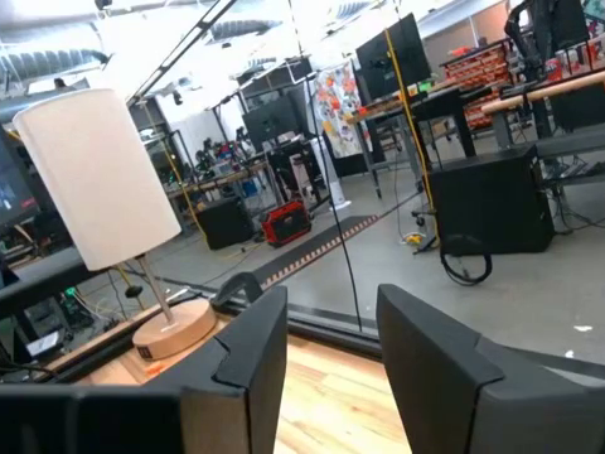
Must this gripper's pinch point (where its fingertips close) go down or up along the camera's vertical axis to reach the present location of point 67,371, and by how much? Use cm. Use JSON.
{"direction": "down", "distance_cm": 22.4}

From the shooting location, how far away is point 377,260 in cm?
285.2

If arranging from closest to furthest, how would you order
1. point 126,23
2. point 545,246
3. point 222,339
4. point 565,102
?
point 222,339 < point 545,246 < point 565,102 < point 126,23

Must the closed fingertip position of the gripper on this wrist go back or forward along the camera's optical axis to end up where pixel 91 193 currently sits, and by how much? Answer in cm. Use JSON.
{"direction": "forward", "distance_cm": 47.2}

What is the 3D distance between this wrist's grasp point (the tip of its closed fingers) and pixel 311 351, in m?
0.421

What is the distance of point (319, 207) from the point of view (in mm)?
4608

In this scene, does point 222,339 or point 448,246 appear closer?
point 222,339

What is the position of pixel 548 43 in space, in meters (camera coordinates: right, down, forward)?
(1.491, -1.110, 2.479)

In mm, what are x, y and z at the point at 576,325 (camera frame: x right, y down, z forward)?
(1052, 380, 1568)

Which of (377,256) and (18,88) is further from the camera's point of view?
(18,88)

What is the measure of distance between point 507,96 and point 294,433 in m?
2.312

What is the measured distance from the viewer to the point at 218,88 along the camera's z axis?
5.163m

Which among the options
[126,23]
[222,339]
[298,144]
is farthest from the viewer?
[126,23]

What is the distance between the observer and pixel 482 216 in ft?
7.344

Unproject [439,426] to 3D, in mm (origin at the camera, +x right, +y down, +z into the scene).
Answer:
(25, 36, 74)

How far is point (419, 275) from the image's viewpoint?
242.9 centimetres

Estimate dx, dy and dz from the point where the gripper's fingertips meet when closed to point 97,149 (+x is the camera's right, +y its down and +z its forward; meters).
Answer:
(-0.302, -0.130, 0.471)

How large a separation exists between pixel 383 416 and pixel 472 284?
6.336 feet

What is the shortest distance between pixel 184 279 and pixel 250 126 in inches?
66.16

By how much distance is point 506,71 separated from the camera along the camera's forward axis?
2.685m

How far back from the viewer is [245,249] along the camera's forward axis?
4.257 m

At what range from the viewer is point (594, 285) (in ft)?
5.785

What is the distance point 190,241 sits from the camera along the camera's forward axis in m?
5.292

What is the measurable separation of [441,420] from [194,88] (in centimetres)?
545.4

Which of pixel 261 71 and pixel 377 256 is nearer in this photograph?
pixel 377 256

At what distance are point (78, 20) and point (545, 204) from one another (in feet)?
15.103

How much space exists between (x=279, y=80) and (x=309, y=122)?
1.241m
